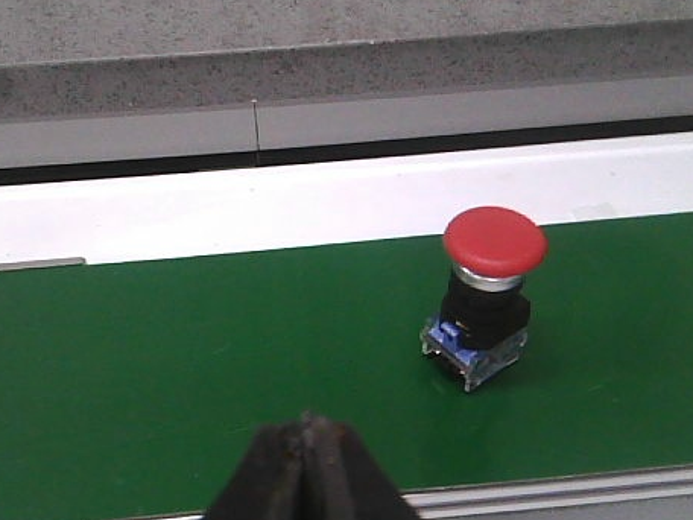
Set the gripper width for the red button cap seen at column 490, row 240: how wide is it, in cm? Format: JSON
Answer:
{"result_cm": 4.0}
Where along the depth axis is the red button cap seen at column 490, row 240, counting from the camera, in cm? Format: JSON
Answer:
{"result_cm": 30.1}
